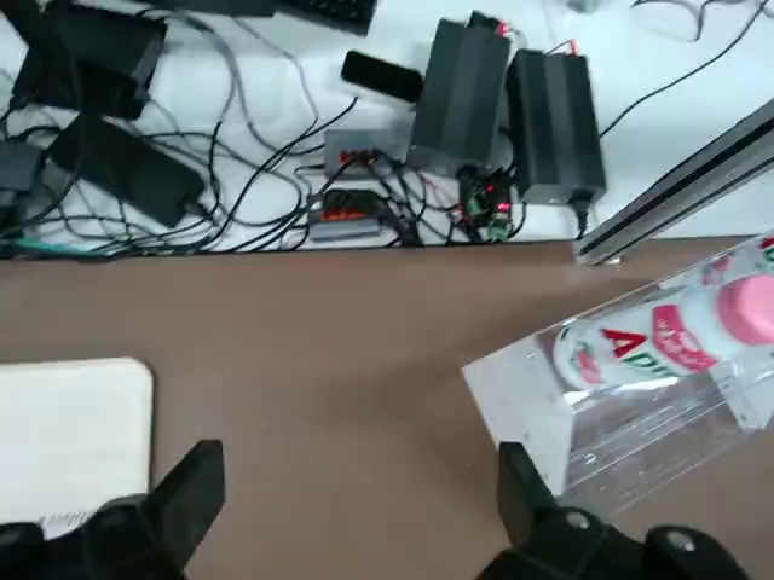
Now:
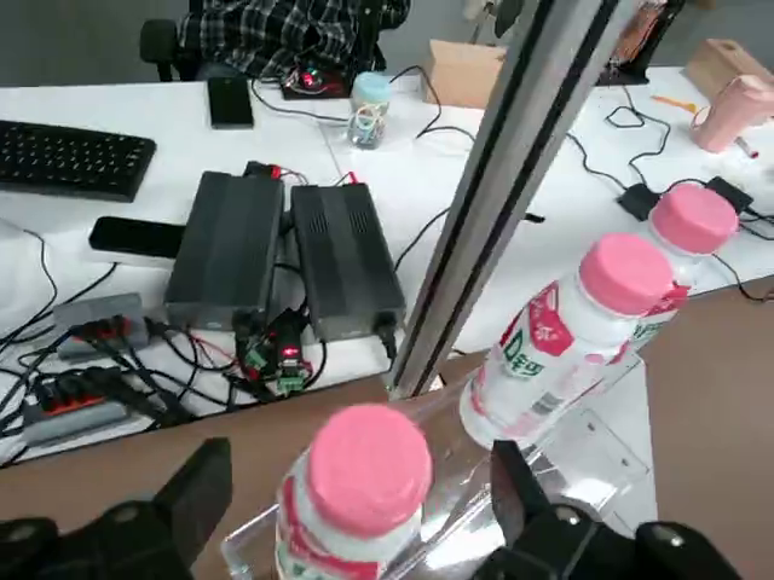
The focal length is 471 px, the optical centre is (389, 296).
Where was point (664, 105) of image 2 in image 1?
out of view
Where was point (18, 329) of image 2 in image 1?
[290, 144]
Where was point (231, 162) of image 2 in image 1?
[451, 8]
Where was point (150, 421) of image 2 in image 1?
[393, 238]
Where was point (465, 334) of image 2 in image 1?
hidden
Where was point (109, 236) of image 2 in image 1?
[357, 71]
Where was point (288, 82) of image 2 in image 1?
out of view
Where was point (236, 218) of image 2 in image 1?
[469, 73]
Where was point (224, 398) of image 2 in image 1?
[445, 233]
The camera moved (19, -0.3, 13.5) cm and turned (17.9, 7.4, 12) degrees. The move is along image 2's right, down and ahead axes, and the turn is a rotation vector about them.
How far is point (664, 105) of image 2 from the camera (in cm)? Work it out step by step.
Match in image 1: out of view, so can't triangulate
Depth ≈ 119.1 cm
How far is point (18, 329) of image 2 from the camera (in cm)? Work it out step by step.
Match in image 1: (290, 144)
Lens distortion: small
Corrected for the turn = (290, 144) rotated by (-17.9, -7.4, -12) degrees = (216, 322)
Shift in x = 216 - 18 = 198 px
Pixels from centre = 216 - 389 = -173 px
Depth = (focal length · move right - pixels from centre · move ahead) / shift = (471 · 19 - (-173) · 13.5) / 198 = (8949 - (-2335.5)) / 198 = 11284.5 / 198 = 57.0 cm
